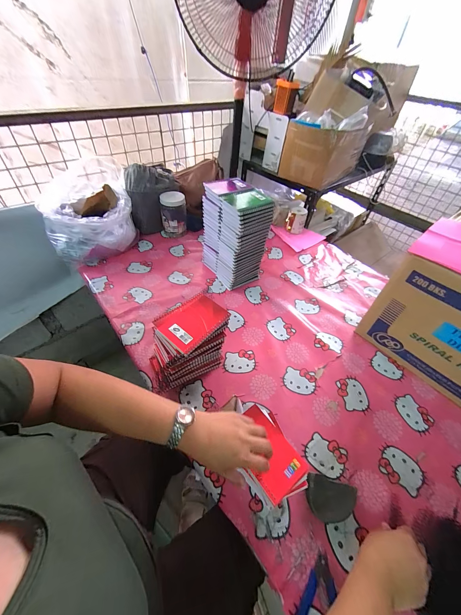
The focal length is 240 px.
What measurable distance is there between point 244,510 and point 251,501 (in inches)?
0.76

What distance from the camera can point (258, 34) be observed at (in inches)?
28.79

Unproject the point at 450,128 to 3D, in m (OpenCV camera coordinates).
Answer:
(1.119, -0.908, 1.236)

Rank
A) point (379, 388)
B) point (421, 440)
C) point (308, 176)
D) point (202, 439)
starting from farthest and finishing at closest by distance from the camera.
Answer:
point (308, 176), point (379, 388), point (421, 440), point (202, 439)

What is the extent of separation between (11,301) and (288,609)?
3.801ft

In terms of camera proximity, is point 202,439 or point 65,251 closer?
point 202,439

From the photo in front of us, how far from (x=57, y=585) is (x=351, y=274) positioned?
3.287 ft

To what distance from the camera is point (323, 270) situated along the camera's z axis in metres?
0.945

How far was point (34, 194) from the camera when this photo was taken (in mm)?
833

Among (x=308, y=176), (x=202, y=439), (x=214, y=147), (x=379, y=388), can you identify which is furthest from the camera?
(x=214, y=147)

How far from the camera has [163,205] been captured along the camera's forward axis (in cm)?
93.7

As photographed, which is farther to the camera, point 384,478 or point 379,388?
point 379,388

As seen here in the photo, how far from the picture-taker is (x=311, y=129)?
92.9 cm

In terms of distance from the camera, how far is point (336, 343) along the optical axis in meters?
0.702

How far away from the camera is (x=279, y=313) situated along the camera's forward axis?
76.7cm

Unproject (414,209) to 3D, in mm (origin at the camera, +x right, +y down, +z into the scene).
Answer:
(1130, -599, 1492)

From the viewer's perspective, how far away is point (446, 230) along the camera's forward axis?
1.808 ft

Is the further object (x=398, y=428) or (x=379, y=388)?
(x=379, y=388)

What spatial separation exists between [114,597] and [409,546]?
0.396 meters

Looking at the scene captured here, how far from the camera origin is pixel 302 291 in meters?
0.852

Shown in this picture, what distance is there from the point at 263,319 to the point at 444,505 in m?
0.537

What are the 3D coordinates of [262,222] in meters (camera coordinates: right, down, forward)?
(0.093, -0.247, 0.705)

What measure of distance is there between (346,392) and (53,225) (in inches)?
40.50
